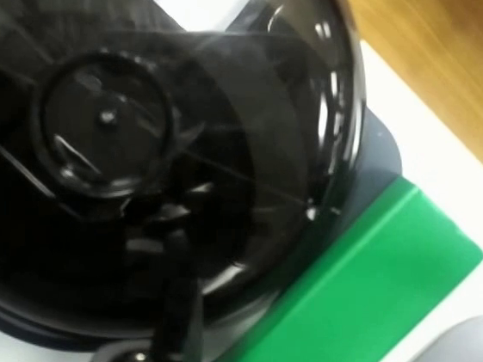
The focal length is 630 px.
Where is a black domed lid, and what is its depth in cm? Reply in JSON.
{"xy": [111, 72], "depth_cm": 14.3}
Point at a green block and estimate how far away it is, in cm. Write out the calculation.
Location: (402, 257)
Edges: (303, 275), (383, 355)
Size in the image = √((383 − 303)² + (355 − 275)²) = 113 px
Actual size ≈ 3.0 cm
Depth = focal length × actual size ÷ size in the image = 630 × 3.0 ÷ 113 = 16.7 cm
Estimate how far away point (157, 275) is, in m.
0.162
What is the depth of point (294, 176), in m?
0.160
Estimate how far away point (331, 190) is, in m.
0.164
